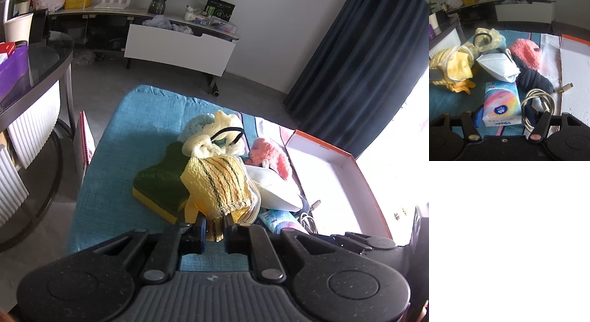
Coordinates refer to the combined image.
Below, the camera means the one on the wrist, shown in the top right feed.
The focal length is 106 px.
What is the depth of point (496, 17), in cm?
117.9
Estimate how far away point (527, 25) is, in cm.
131.3
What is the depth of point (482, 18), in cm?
127.8
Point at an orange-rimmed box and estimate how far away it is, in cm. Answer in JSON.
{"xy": [589, 95], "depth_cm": 17.0}
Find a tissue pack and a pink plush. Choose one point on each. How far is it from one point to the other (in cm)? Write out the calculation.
Tissue pack: at (501, 104), depth ~ 11.8 cm
Pink plush: at (527, 53), depth ~ 21.2 cm
Gap in the image plane ~ 9.8 cm
Depth gap = 21.2 - 11.8 = 9.4 cm
Distance = sqrt(gap in the image plane**2 + depth gap**2) = sqrt(9.8**2 + 9.4**2) = 13.6 cm
